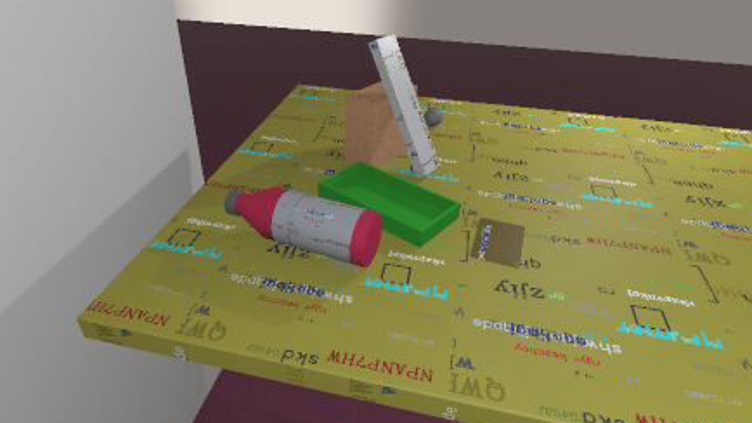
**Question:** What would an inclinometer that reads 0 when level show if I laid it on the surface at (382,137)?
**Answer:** 90°

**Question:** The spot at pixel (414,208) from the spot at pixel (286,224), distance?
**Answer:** 0.184 meters

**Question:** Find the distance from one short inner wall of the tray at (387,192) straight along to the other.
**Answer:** 0.153 meters

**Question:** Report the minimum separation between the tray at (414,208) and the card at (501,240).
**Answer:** 0.026 meters

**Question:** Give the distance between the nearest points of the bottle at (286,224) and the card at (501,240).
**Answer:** 0.103 meters

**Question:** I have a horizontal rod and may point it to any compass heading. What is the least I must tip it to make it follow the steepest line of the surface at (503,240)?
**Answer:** 0°

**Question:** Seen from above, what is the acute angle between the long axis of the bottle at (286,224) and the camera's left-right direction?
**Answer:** 21°

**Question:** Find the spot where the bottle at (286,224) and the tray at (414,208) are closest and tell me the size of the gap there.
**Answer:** 0.031 meters

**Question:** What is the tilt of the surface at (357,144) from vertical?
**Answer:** 0°

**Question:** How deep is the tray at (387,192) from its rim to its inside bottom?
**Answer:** 0.018 meters

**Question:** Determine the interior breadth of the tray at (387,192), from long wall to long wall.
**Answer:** 0.076 meters

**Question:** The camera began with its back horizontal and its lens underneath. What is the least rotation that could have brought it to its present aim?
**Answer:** 57°

